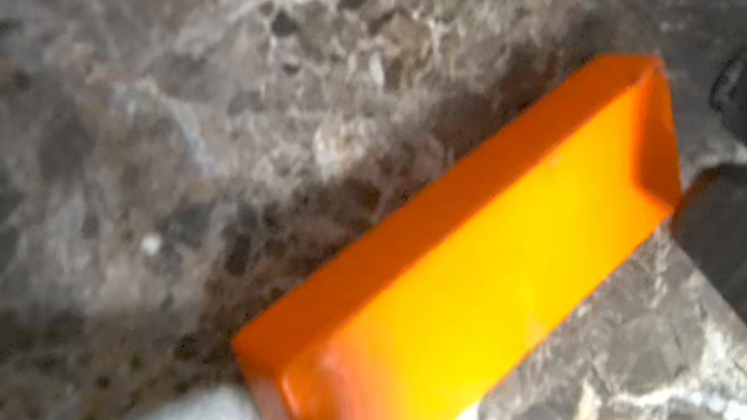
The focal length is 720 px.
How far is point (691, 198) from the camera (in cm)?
12.2
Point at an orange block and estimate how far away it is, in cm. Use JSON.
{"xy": [394, 337], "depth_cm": 10.3}
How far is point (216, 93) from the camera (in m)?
0.10
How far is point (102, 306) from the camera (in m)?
0.09
